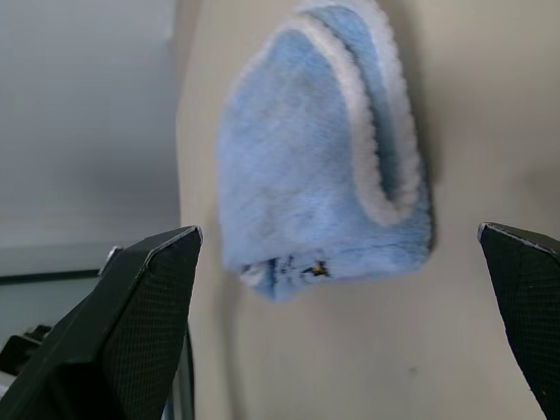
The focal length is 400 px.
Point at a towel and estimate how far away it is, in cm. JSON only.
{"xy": [324, 190], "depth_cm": 16.3}
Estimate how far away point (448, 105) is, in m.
0.131
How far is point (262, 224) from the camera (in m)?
0.206
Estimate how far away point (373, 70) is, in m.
0.150
